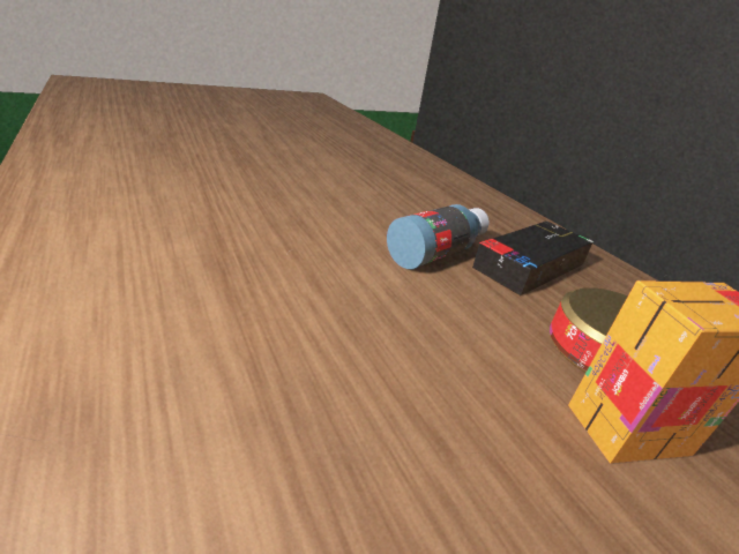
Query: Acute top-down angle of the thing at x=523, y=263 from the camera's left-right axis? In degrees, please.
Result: 40
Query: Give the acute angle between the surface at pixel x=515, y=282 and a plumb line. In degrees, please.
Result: 0
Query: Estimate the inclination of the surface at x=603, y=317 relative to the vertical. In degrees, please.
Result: 90
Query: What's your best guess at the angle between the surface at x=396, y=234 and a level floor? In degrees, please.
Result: 90
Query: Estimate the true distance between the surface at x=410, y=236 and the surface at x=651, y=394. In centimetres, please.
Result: 22.3
